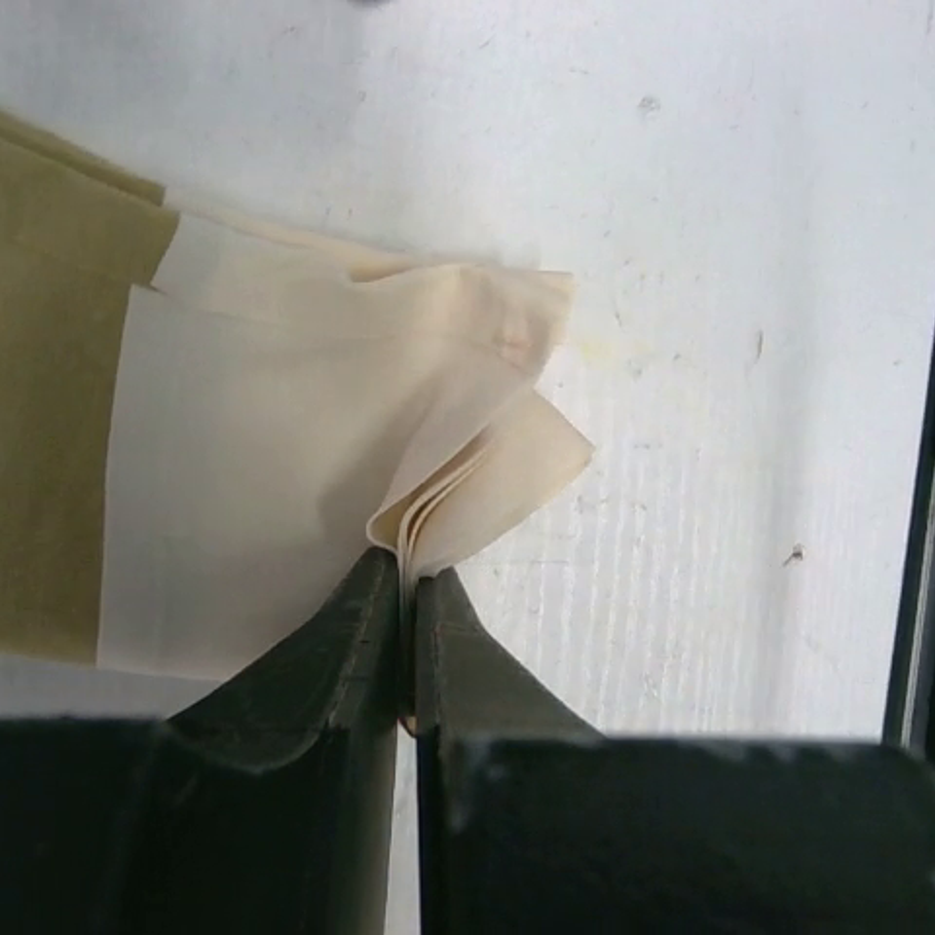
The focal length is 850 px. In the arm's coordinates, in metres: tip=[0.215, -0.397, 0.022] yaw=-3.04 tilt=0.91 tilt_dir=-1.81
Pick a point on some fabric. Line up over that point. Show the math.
Fabric: pixel (34, 417)
Where the gripper would land: (395, 568)
Error right in the picture ≈ -0.061 m
Error up in the picture ≈ 0.027 m
Picture right, in the arm's axes = (cos(yaw), sin(yaw)) = (cos(-3.04), sin(-3.04)) = (-0.995, -0.101)
Picture up, in the arm's axes = (-sin(yaw), cos(yaw)) = (0.101, -0.995)
Move = error right × picture right + error up × picture up = -0.061 × (-0.995, -0.101) + 0.027 × (0.101, -0.995) = (0.063, -0.021) m
Target = tip + move = (0.215, -0.397) + (0.063, -0.021) = (0.278, -0.418) m
Distance to move = √(0.063² + (-0.021)²) = 0.066 m
Lined up before moving (within 0.02 m)? 0.066 ≥ 0.02, so no
